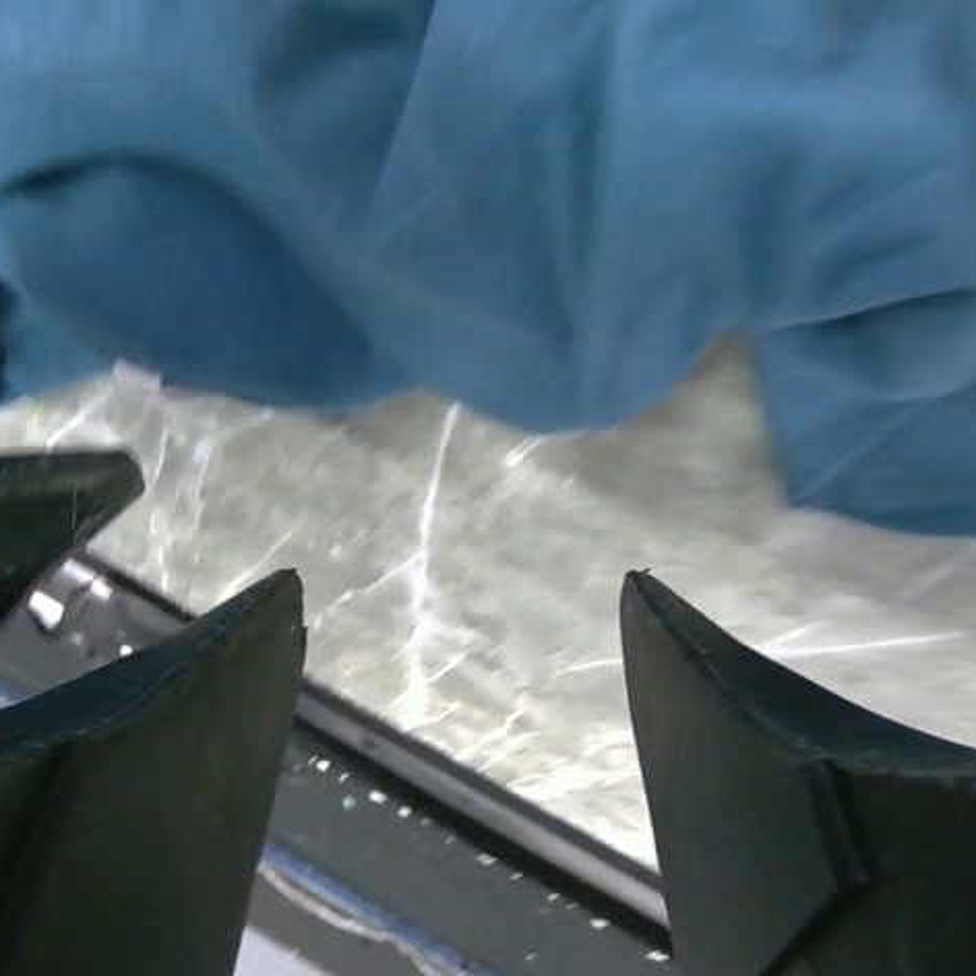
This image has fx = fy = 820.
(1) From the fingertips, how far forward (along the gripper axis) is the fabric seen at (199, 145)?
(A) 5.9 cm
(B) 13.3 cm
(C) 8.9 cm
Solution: (C)
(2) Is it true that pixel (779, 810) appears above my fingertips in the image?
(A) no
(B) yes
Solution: (A)
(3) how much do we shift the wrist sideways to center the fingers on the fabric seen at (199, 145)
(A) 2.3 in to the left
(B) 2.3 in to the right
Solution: (A)
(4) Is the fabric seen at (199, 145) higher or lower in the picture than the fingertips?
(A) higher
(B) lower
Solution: (A)
